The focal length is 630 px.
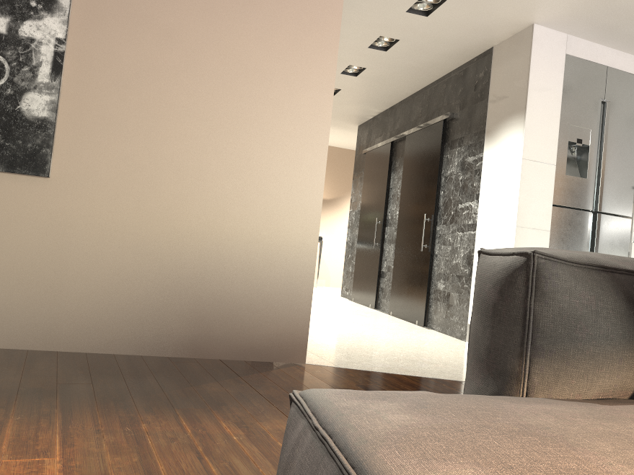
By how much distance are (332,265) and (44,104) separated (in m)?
8.33

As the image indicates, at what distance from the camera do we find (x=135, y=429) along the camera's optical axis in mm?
2109

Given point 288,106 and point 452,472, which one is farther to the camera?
point 288,106

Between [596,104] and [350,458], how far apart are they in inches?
190

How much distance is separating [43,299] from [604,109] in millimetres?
4252

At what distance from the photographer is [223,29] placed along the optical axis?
3449 mm

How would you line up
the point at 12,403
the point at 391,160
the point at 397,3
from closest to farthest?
the point at 12,403 → the point at 397,3 → the point at 391,160

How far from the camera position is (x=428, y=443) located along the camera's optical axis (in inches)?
31.3

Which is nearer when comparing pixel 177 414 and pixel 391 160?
pixel 177 414

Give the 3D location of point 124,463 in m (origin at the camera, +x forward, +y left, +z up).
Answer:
(1.80, 0.52, -0.62)

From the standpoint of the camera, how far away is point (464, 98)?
18.7 feet

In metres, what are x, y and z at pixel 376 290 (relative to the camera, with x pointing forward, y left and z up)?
(7.50, -0.70, -0.62)

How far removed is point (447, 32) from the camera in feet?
16.6

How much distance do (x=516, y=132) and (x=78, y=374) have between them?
3.47 metres

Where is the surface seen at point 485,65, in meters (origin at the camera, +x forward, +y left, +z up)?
(5.35, -1.45, 1.48)

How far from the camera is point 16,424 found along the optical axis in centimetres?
206

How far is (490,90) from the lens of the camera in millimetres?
5226

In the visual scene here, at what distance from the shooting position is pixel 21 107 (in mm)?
3217

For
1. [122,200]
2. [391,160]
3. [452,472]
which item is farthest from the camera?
[391,160]

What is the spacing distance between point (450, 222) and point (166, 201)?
308 cm

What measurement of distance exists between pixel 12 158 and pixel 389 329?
338 centimetres

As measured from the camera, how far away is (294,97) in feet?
11.6

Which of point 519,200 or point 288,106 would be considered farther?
point 519,200
